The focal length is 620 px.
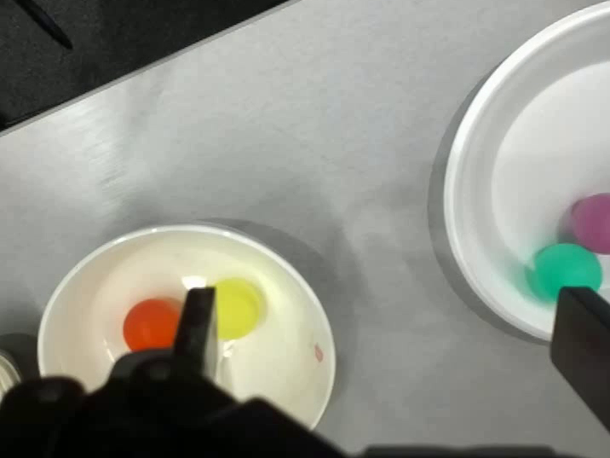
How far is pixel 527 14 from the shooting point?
39.1 centimetres

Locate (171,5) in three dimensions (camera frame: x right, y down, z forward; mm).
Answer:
(-241, -403, 1115)

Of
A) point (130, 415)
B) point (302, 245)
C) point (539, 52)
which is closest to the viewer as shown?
point (130, 415)

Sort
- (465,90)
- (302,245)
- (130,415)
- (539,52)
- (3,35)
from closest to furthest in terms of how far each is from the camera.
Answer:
(130,415)
(539,52)
(465,90)
(302,245)
(3,35)

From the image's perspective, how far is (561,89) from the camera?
40.2cm

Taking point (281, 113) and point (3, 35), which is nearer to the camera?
point (281, 113)

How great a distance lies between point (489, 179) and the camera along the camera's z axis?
16.41 inches

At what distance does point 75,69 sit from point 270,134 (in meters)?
0.85

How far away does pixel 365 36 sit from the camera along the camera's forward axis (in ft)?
1.28

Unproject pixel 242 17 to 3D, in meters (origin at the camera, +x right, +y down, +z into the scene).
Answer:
(-0.114, -0.384, 1.129)

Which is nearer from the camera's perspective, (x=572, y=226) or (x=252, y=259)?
(x=252, y=259)

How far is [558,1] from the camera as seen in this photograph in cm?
39.0

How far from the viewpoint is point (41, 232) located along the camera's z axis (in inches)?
16.36

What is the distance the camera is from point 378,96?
40.1cm

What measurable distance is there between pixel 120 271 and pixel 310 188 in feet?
0.45

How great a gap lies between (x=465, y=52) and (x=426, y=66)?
0.082 feet

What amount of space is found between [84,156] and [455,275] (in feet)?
0.87

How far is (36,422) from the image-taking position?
9.8cm

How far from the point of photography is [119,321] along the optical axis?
1.369 feet

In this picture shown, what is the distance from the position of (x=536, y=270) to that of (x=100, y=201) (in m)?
0.29

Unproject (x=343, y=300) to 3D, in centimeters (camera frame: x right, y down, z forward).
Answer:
(2.7, 5.1, 44.5)

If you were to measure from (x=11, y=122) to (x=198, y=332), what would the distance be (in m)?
1.15

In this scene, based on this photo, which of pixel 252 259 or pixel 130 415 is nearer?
pixel 130 415
